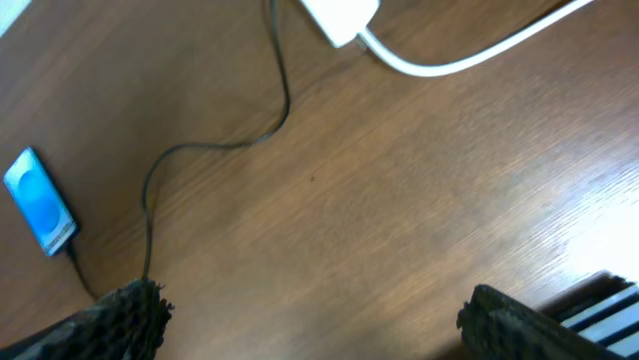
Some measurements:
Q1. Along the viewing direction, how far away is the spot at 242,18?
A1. 40.4 cm

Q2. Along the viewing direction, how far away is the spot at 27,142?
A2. 49.6 cm

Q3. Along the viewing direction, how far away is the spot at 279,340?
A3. 37.4 cm

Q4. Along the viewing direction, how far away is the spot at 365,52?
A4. 36.0 cm

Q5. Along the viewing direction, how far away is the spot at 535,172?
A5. 31.1 cm

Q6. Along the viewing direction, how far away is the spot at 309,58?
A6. 37.8 cm

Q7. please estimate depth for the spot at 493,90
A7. 32.4 cm

